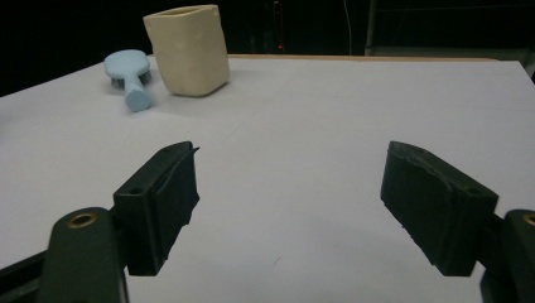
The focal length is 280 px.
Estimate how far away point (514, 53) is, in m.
1.283
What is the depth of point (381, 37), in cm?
157.1
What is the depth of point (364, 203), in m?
0.188
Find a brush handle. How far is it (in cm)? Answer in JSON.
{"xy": [138, 99], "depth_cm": 36.2}
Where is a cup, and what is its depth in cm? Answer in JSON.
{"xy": [184, 30], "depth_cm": 33.3}
